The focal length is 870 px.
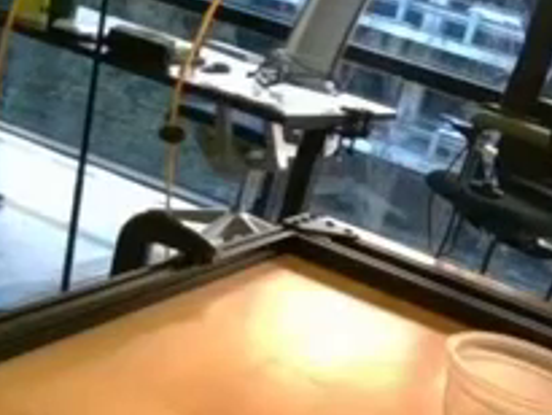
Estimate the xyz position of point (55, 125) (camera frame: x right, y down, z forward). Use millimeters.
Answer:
(-867, -314, 3591)

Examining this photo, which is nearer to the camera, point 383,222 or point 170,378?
point 170,378

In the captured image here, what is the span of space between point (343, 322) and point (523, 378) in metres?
0.170

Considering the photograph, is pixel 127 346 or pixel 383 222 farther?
pixel 383 222

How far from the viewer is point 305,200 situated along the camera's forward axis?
229.8 centimetres

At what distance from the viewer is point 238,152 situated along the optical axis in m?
2.761

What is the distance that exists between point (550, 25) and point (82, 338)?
29.91 inches

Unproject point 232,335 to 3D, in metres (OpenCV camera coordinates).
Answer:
(-0.029, 0.090, 0.605)

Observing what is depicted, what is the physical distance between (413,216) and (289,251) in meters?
2.517

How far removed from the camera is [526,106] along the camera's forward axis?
3.634ft

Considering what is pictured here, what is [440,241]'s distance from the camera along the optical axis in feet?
10.560

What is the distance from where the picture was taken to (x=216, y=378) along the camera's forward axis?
532 millimetres

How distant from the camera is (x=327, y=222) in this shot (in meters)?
0.869

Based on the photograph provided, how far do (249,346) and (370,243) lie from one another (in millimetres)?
268

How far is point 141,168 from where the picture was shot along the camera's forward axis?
3.368m

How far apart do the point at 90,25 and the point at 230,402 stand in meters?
1.765

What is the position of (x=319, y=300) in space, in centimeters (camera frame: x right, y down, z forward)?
(3.6, 7.7, 71.4)

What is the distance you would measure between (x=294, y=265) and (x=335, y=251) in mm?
42

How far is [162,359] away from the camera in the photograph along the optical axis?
0.539m

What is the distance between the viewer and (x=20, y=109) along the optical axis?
3659mm
